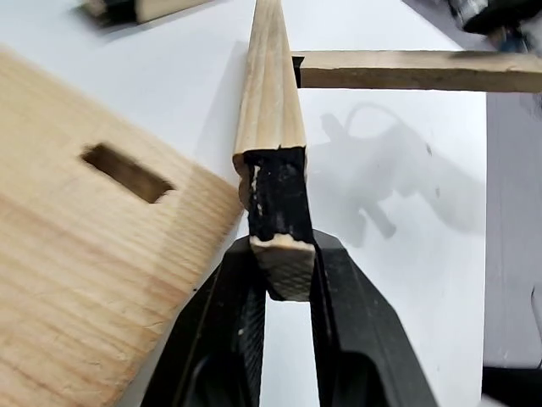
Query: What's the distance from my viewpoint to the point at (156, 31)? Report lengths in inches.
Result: 7.7 in
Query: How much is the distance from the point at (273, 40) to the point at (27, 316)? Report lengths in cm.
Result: 15.9 cm
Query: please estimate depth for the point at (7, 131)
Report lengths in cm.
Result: 10.9 cm
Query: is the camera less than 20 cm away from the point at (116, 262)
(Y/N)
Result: Y
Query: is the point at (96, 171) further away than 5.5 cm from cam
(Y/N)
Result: Y
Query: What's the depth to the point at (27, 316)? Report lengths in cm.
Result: 8.7 cm
